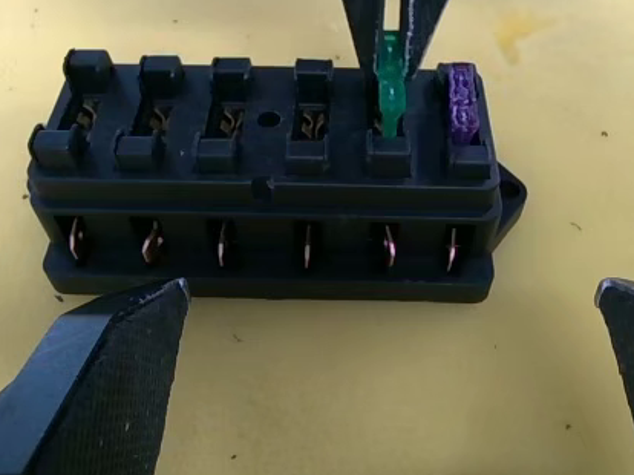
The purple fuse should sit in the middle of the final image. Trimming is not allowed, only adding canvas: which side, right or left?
right
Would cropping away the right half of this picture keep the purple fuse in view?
no
